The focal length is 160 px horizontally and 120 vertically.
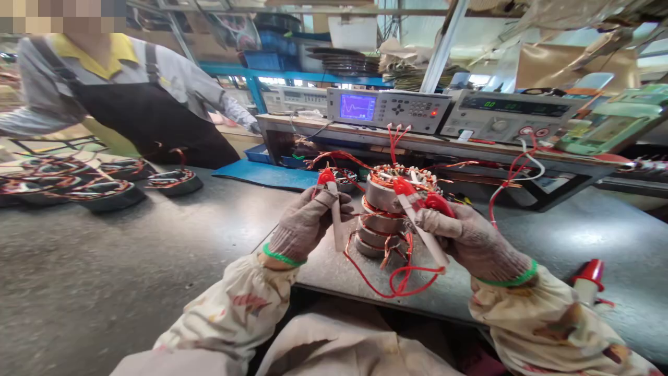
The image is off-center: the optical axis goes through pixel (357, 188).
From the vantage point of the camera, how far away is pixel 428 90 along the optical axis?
2.593 ft

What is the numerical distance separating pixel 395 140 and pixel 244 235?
578 mm

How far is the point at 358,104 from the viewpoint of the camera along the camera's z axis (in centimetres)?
54.9

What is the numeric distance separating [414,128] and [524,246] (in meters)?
0.599

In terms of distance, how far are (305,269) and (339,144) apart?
0.859 metres

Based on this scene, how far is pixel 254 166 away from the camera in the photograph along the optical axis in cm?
76.5

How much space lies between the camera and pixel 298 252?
0.637ft

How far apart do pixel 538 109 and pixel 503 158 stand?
0.186 meters

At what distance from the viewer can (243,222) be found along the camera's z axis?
521 millimetres

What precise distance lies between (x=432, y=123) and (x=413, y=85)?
88.8cm

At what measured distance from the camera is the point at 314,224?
0.202 meters

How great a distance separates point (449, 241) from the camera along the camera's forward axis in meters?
0.179

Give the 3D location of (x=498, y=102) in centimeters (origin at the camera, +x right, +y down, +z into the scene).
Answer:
(41.0, -33.1, 47.4)

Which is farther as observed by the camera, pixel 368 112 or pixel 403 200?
pixel 368 112

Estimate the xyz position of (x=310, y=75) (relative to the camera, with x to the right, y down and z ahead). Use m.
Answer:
(-0.385, -1.224, 1.336)

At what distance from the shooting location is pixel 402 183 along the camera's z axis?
197mm

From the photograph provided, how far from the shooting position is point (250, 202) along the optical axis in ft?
1.933

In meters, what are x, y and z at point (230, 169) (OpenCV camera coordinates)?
(-0.564, -0.112, 0.725)

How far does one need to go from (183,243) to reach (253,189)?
28.4 centimetres
